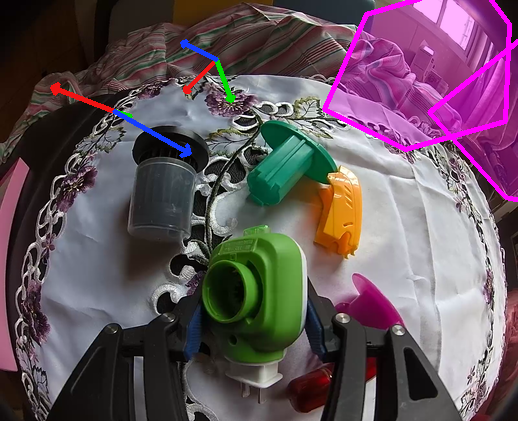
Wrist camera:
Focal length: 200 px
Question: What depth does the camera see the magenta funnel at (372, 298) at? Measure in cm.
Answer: The camera is 9.1cm from the magenta funnel at (372, 298).

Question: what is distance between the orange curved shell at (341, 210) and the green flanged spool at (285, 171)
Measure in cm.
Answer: Roughly 4.9cm.

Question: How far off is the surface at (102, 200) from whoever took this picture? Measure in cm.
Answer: Maybe 13.8cm.

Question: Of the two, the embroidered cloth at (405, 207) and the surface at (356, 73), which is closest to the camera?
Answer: Going with the embroidered cloth at (405, 207).

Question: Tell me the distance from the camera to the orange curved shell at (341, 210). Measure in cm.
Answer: 13.2cm or so.

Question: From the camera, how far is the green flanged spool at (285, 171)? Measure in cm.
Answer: Roughly 13.0cm.

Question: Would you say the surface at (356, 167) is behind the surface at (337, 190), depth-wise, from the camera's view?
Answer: yes

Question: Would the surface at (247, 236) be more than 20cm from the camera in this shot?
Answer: no

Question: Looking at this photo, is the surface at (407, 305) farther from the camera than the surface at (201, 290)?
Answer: yes

